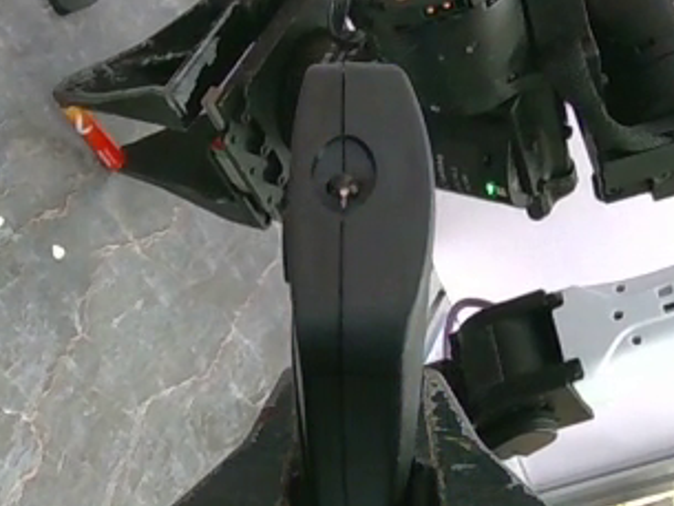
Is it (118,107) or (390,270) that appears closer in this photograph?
(390,270)

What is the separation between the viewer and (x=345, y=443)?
0.278 ft

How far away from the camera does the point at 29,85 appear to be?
1.293ft

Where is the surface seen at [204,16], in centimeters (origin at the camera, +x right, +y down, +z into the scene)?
(-5.6, -10.0, 37.4)

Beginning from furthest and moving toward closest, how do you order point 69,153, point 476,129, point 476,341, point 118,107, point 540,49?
point 476,341 → point 69,153 → point 118,107 → point 476,129 → point 540,49

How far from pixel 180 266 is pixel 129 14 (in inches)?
6.05

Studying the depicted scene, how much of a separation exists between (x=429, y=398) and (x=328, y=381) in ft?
0.154

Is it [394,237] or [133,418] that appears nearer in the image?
[394,237]

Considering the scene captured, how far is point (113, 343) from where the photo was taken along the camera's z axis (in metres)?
0.382

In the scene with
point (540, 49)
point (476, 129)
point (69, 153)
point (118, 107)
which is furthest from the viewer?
point (69, 153)

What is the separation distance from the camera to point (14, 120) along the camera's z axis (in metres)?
0.376

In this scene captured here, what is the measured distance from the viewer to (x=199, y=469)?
0.404 meters

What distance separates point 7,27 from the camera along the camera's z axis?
39.5cm

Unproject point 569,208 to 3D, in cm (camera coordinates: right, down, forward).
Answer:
(22.2, -4.2, 81.8)

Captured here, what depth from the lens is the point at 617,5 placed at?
31.4cm

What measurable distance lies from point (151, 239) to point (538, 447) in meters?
0.267

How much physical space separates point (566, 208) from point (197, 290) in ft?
1.534

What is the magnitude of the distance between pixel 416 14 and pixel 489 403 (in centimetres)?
30.8

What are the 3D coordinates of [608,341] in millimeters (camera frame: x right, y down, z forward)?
(155, 51, 486)

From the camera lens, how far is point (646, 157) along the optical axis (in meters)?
0.300

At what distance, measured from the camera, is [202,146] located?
0.407 metres

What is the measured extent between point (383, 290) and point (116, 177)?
0.372 metres

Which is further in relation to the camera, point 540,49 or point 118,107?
point 118,107
